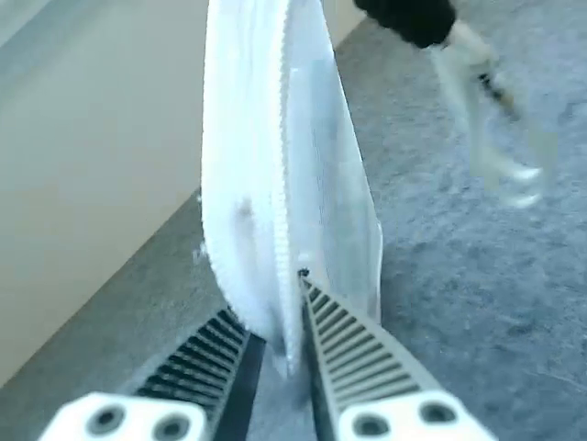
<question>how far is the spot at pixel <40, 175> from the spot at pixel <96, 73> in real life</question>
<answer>12.4 cm</answer>
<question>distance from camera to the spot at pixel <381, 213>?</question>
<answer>32.3 cm</answer>
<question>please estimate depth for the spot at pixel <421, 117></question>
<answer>36.4 cm</answer>
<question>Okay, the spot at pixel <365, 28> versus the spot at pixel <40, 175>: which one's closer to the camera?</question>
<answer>The spot at pixel <40, 175></answer>
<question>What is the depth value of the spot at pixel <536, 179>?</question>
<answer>27.0 cm</answer>
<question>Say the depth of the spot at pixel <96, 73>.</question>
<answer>42.9 cm</answer>
